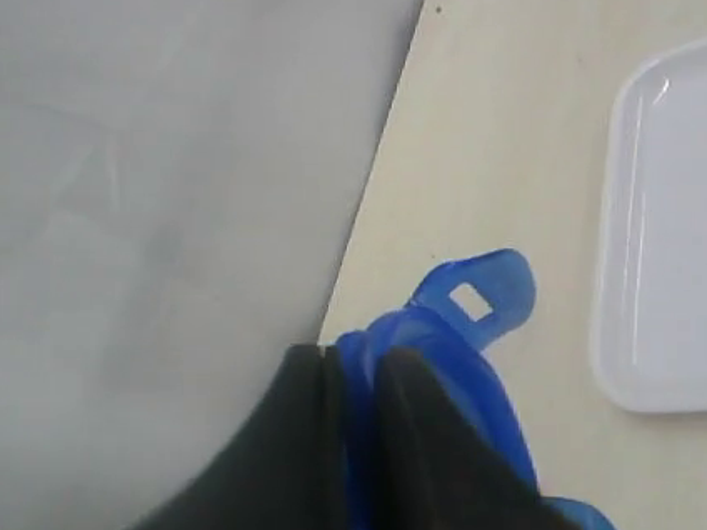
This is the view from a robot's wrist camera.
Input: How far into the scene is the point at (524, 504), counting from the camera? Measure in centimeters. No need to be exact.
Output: 8 cm.
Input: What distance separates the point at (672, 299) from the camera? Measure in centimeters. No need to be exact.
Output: 37 cm.
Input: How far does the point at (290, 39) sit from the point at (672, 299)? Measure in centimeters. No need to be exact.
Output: 31 cm.
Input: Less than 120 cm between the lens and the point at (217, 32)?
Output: Yes.
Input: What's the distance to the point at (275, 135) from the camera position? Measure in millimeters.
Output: 543 mm.
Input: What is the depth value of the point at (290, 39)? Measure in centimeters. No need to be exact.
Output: 56 cm.
